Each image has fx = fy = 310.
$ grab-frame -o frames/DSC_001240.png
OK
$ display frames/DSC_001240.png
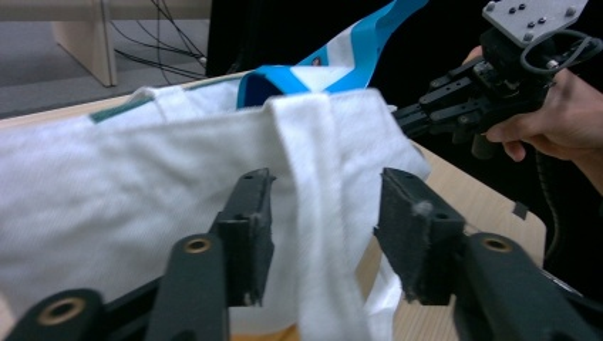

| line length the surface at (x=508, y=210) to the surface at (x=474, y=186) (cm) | 6.5 |
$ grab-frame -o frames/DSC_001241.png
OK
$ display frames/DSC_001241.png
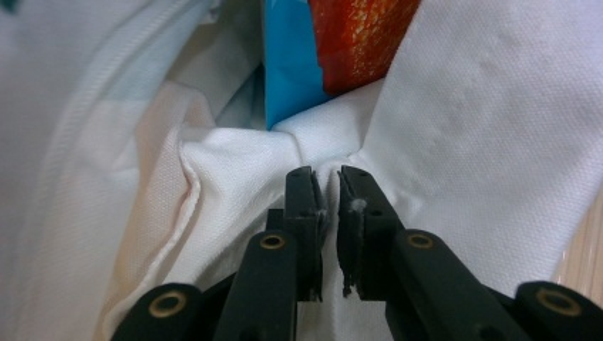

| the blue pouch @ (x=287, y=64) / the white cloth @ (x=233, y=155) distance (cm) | 3.2 |
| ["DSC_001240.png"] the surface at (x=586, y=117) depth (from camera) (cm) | 25.3 |
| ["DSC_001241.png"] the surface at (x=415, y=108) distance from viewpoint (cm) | 8.9 |
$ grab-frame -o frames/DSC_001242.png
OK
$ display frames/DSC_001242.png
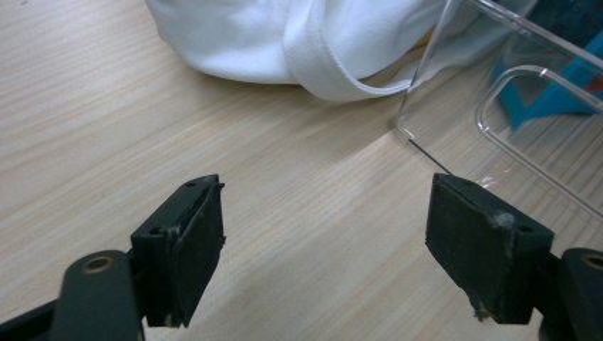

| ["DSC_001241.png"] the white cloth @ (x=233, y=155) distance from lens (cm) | 9.1 |
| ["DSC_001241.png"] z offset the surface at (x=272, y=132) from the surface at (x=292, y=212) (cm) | 2.5 |
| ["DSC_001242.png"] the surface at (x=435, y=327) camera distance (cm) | 11.8 |
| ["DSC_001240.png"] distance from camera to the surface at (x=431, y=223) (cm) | 7.2 |
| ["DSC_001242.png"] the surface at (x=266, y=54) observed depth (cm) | 15.7 |
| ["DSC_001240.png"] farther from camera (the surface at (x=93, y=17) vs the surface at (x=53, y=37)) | surface at (x=53, y=37) |
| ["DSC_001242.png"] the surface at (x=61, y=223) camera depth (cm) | 13.4 |
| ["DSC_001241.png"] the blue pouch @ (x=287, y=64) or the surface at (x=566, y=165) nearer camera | surface at (x=566, y=165) |
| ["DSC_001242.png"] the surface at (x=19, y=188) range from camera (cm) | 14.3 |
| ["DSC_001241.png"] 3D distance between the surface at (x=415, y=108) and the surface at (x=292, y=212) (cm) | 4.7 |
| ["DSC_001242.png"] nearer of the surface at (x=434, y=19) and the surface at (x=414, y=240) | surface at (x=414, y=240) |
